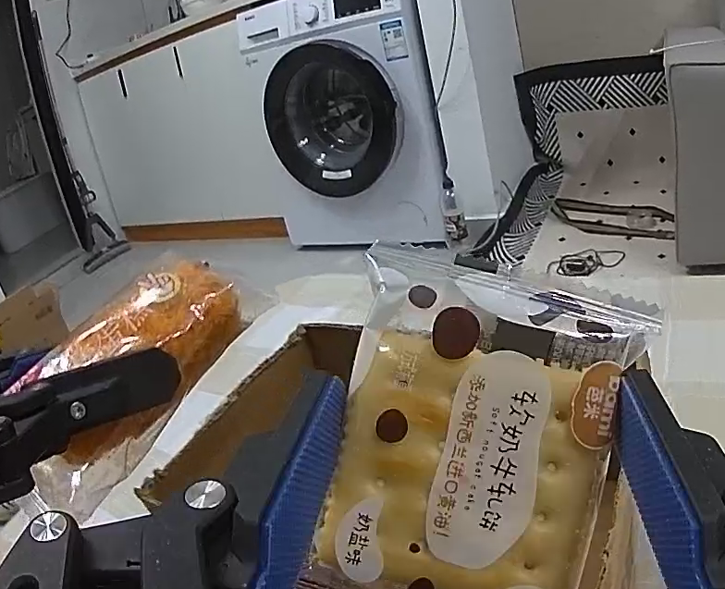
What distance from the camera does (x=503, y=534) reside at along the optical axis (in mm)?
102

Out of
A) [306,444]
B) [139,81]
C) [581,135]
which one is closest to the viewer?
[306,444]

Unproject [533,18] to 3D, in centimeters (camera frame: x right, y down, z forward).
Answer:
(61.8, -104.7, 189.6)

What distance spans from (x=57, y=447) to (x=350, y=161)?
164.9cm

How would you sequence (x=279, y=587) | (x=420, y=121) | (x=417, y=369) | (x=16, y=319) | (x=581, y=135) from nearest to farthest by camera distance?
(x=279, y=587), (x=417, y=369), (x=16, y=319), (x=420, y=121), (x=581, y=135)

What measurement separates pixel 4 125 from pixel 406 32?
3092 millimetres

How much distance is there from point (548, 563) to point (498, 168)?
1693 millimetres

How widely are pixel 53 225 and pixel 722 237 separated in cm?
365.8

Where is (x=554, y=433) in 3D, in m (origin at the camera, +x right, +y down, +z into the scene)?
(0.038, 0.029, 0.107)

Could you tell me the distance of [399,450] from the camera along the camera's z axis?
0.112 metres

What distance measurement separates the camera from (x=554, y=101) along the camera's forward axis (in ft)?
6.425

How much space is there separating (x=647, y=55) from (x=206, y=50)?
65.69 inches

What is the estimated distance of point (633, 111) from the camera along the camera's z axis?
183.9 centimetres

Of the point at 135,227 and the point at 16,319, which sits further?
the point at 135,227

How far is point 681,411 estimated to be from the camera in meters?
0.324

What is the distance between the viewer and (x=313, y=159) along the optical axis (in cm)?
179.2

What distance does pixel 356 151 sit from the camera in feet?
5.707

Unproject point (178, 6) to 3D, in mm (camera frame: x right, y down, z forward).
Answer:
(-1055, -1480, 2634)

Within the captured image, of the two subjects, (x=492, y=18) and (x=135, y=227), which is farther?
(x=135, y=227)

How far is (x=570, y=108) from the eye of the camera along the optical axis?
1946 mm

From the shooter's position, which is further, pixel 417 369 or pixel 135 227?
pixel 135 227

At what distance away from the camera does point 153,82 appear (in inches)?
88.04

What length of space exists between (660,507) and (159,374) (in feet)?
0.482
